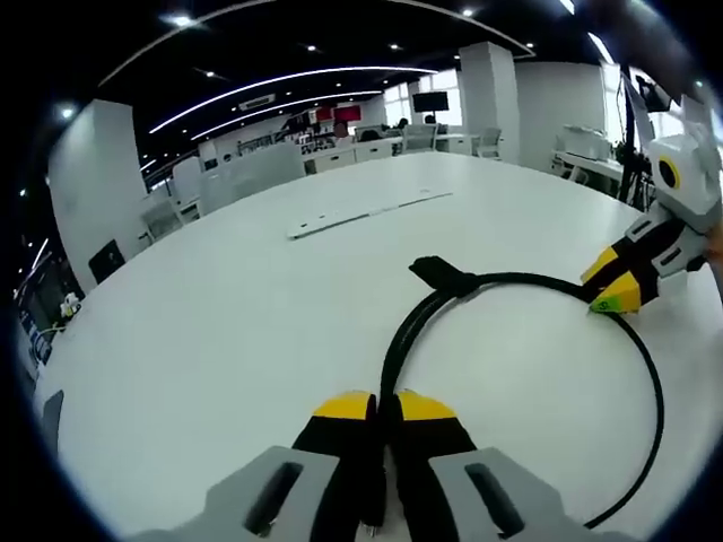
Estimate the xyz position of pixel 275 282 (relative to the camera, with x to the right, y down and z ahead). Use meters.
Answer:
(-0.110, 0.004, 0.241)

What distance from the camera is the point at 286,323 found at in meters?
0.187

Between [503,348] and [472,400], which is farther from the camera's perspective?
[503,348]

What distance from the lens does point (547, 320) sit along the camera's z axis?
5.76 inches

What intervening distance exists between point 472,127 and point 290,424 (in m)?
4.605

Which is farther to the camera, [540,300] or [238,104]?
[238,104]

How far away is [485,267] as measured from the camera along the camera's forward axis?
21.1 centimetres

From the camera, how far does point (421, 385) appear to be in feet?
0.419

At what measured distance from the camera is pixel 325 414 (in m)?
0.078

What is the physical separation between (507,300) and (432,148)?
2749 millimetres

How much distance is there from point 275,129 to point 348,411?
7289 mm

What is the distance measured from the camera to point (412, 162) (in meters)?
0.760

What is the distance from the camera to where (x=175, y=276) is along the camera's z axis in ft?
1.031

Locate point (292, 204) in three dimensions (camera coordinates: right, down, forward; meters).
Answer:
(-0.193, -0.167, 0.497)

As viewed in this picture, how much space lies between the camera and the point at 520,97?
3092 mm

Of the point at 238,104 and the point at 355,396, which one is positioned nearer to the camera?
the point at 355,396

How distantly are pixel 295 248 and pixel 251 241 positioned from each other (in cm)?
12.2

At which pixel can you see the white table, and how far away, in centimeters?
(203, 328), 19.3 centimeters

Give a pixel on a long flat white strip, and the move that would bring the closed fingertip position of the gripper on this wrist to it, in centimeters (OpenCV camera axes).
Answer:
[362,209], offset (-2.3, -16.5, 25.8)

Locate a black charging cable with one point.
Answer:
(398,339)
